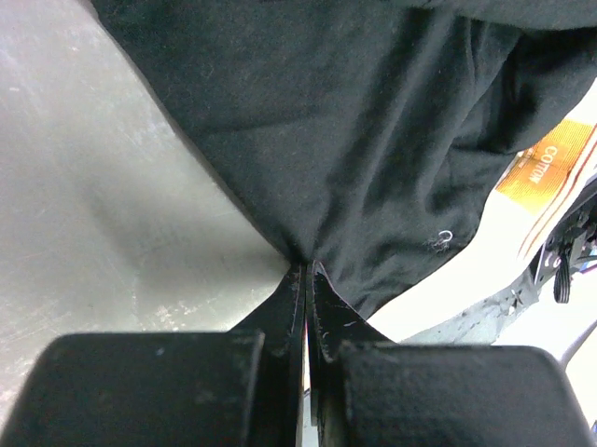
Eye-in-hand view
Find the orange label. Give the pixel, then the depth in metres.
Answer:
column 546, row 163, 0.180 meters
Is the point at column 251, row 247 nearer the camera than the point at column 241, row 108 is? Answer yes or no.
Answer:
No.
